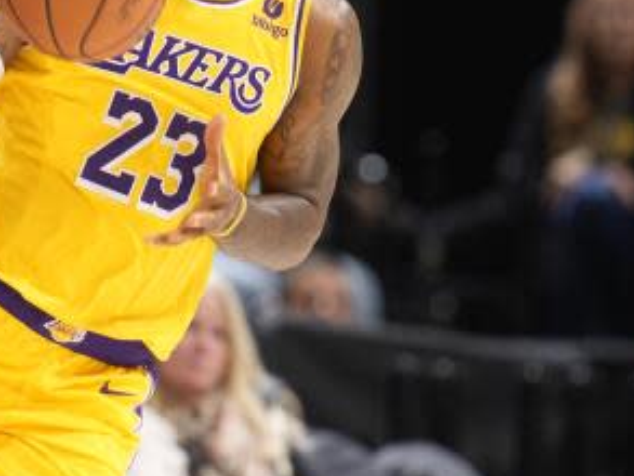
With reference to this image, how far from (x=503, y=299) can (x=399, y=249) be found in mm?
658

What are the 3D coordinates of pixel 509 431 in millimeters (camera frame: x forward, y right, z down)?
(19904, 641, 645)

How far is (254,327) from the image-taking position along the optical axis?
19.8 metres

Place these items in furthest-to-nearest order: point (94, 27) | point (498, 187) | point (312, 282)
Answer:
point (498, 187), point (312, 282), point (94, 27)

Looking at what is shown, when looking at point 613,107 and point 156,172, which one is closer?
point 156,172

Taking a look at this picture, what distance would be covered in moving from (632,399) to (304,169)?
8.40 meters

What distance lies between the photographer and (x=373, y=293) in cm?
2245

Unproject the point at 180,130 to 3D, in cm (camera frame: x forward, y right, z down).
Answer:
(1109, -25, -20)

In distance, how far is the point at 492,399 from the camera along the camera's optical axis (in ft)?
65.4

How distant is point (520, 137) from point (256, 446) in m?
6.28

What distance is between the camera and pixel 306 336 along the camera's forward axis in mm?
20017

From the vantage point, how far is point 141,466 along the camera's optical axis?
1622 centimetres

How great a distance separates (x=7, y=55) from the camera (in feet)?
36.5

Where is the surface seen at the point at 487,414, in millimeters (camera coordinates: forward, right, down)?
(19963, 570, 589)

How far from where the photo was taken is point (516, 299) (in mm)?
23264

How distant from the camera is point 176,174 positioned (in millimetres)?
11075

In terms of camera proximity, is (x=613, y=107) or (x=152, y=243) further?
(x=613, y=107)

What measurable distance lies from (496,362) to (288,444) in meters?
2.75

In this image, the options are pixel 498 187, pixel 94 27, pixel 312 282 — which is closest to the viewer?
pixel 94 27

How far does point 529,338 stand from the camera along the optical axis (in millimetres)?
22782

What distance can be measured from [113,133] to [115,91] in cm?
8

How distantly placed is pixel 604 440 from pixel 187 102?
29.3 feet

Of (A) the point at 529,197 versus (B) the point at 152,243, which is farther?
(A) the point at 529,197
